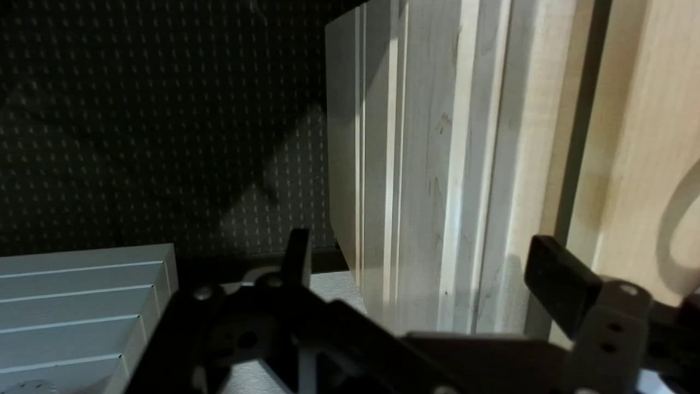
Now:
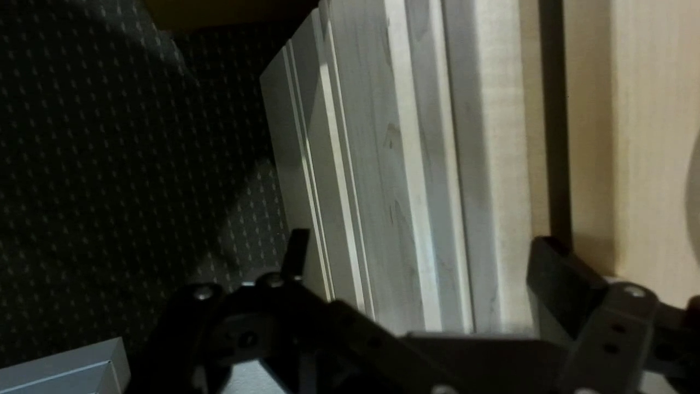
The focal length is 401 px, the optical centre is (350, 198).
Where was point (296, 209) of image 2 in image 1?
[340, 160]
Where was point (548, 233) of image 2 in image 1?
[551, 232]
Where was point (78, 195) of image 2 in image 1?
[147, 112]
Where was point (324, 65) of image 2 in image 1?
[394, 40]
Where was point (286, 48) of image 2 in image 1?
[360, 10]
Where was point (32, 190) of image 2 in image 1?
[108, 101]
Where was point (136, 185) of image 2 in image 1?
[198, 111]
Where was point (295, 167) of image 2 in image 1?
[346, 123]
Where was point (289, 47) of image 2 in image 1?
[362, 9]
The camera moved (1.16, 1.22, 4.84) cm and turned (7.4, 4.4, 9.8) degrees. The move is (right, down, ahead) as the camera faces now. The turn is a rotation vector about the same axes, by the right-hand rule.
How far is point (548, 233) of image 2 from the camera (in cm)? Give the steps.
Same point in image 1: (551, 232)
Lens distortion: small
Corrected for the turn = (551, 232) rotated by (-7.4, -4.4, -9.8) degrees = (523, 251)
Parallax in x = 523 − 548 = -25 px
Pixels from centre = 523 − 350 = 173 px
Depth = (focal length × move right − pixels from centre × move ahead) / parallax = (401 × 1.16 − 173 × 4.84) / (-25) = (465.16 − 837.32) / (-25) = -372.16 / (-25) = 14.9 cm
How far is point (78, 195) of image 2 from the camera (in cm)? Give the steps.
Same point in image 1: (147, 112)
Lens distortion: small
Corrected for the turn = (147, 112) rotated by (-7.4, -4.4, -9.8) degrees = (102, 201)
Parallax in x = 102 − 78 = 24 px
Pixels from centre = 102 − 350 = -248 px
Depth = (focal length × move right − pixels from centre × move ahead) / parallax = (401 × 1.16 − (-248) × 4.84) / 24 = (465.16 − (-1200.32)) / 24 = 1665.48 / 24 = 69.4 cm
